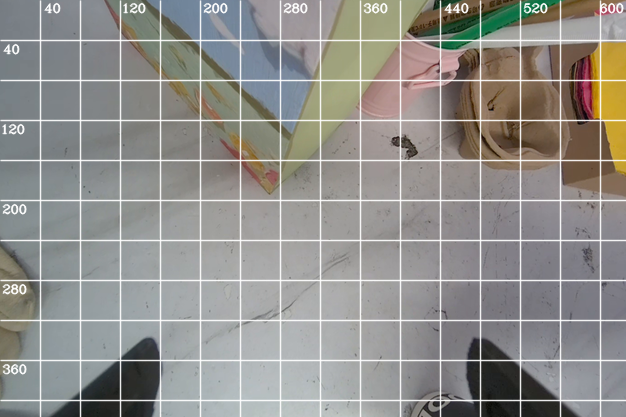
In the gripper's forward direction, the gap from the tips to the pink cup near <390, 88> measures 23.2 centimeters.
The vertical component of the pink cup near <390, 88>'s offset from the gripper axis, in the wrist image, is 3.3 centimeters up.
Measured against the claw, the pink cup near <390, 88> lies right.
